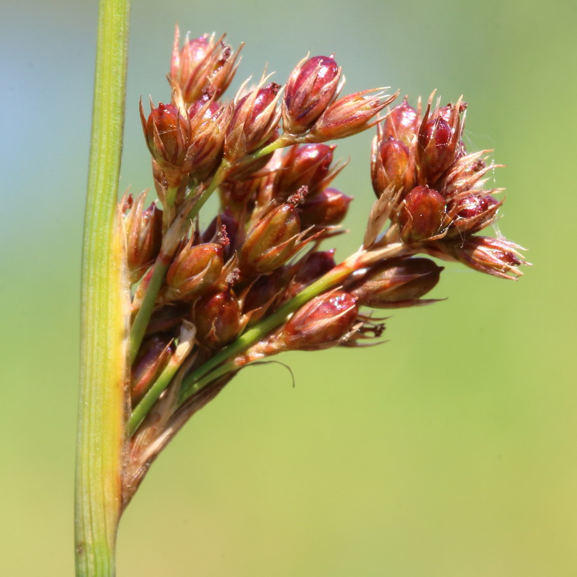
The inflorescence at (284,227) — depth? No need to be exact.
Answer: 4 cm
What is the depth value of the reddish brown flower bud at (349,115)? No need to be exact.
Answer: 4 cm
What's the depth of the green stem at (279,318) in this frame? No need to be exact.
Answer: 4 cm
